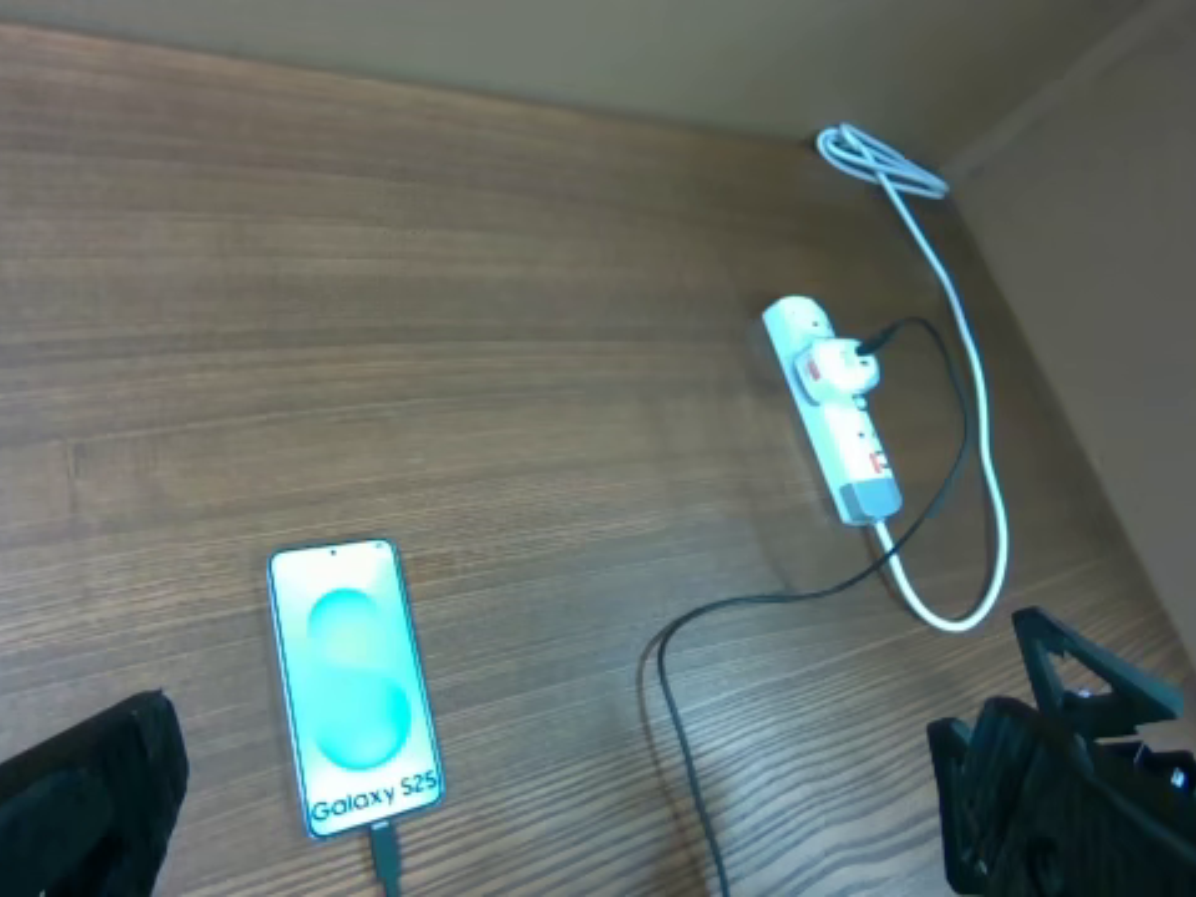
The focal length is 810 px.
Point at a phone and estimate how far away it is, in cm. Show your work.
Pixel: (367, 756)
Endpoints: (334, 547), (376, 820)
Apparent size = √((376 − 334)² + (820 − 547)²) = 276 px
Real size ≈ 14.2 cm
Depth = focal length × real size / apparent size = 810 × 14.2 / 276 = 41.7 cm
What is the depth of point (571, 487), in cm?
54.5
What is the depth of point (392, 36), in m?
0.582
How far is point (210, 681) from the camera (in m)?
0.395
